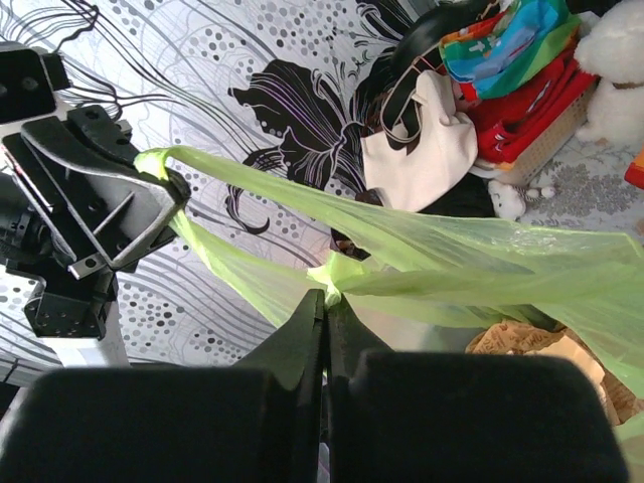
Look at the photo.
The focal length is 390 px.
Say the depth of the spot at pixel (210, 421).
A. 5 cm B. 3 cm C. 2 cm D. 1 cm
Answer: B. 3 cm
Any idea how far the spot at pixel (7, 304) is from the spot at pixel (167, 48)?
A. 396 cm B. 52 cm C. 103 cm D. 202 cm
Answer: B. 52 cm
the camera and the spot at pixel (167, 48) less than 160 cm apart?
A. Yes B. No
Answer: A. Yes
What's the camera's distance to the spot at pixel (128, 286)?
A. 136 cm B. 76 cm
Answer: B. 76 cm
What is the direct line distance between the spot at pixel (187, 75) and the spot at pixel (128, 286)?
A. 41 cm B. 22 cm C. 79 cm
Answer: A. 41 cm
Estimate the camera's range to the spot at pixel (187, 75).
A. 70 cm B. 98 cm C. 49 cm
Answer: A. 70 cm
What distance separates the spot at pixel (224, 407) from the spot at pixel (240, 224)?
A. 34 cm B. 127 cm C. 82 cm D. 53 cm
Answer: C. 82 cm
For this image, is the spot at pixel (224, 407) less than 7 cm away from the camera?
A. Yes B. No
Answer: A. Yes
